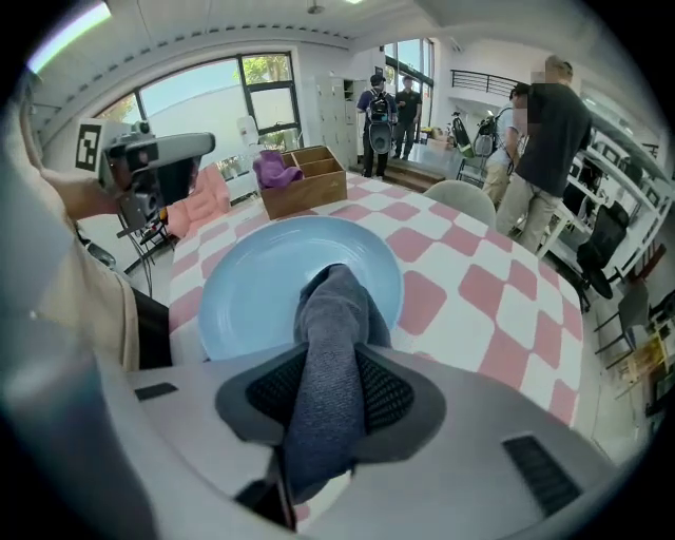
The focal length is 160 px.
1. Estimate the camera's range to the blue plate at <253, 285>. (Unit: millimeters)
212 mm or so.
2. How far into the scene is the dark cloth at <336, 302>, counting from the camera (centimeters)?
I'd estimate 10.9 cm.
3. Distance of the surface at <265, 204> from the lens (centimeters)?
Looks like 31.3 cm.
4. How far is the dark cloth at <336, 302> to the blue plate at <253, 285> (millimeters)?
Close to 156 mm.
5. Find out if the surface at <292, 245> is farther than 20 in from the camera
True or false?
false
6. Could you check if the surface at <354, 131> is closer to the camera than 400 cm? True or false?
true
